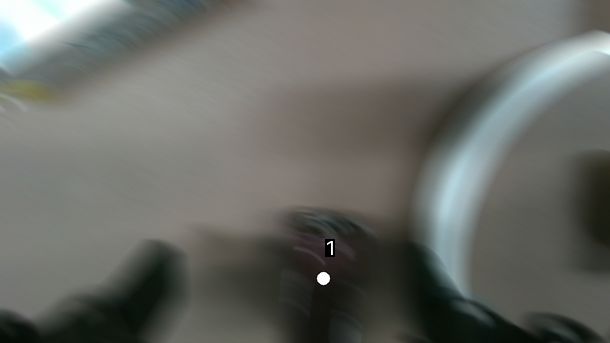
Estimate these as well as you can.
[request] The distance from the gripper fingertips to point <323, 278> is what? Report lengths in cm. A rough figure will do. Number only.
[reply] 3
